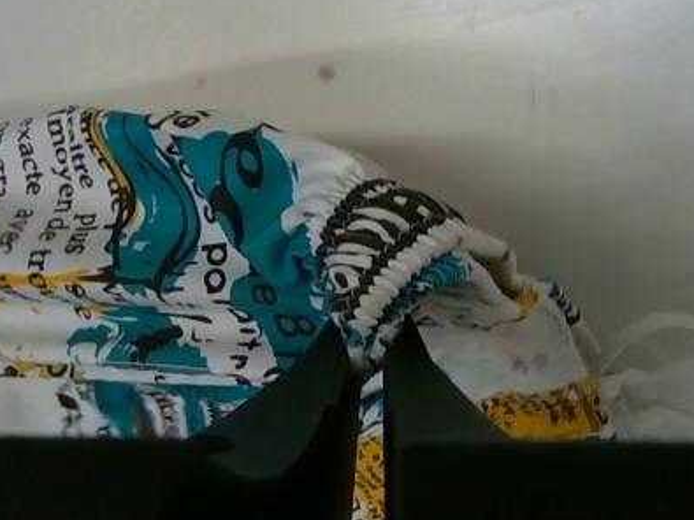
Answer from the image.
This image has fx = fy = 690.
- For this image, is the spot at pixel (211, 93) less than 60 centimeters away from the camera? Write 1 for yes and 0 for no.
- 1
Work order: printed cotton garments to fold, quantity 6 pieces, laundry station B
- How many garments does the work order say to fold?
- 6 pieces
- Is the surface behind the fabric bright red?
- No, the surface behind the fabric is a pale, greyish white.
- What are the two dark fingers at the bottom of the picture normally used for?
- Gripping and picking up objects
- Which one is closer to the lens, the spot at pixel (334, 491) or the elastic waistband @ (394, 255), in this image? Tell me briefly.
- The spot at pixel (334, 491) is nearer the lens.
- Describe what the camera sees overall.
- A piece of white fabric printed with teal and yellow patches and black lettering lies bunched up on a plain pale surface. Two dark gripper fingers reach in from the bottom of the view, with their tips meeting at a gathered, ribbed part of the cloth.
